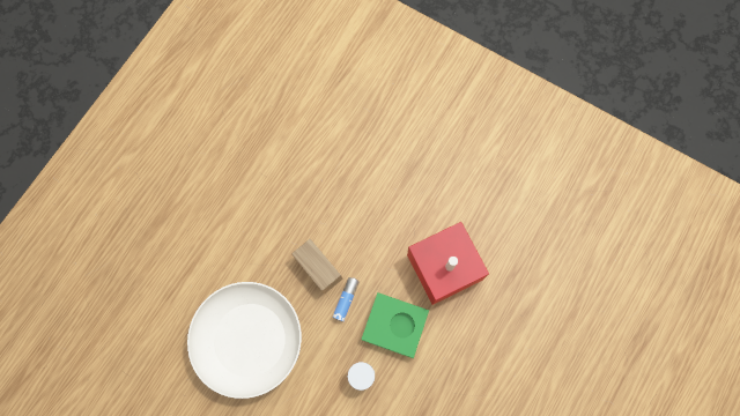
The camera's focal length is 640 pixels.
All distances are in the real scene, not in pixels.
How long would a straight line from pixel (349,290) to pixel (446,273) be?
4.6 in

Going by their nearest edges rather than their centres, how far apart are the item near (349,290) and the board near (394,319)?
0.9 in

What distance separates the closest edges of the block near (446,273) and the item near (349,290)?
2.5 in

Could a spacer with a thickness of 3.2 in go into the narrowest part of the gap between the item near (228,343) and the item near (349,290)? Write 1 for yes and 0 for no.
0

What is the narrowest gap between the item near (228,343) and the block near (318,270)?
1.4 in

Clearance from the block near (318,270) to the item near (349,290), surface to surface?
0.2 in

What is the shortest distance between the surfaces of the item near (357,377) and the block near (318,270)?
3.4 in

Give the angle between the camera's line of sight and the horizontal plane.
76 deg

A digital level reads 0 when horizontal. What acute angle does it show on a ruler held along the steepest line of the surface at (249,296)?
37 deg

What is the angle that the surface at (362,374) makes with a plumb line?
90 deg

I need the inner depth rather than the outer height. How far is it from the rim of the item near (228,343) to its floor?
1.1 in

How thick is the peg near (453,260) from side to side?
0.4 in

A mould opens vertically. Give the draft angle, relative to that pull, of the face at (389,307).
89 deg

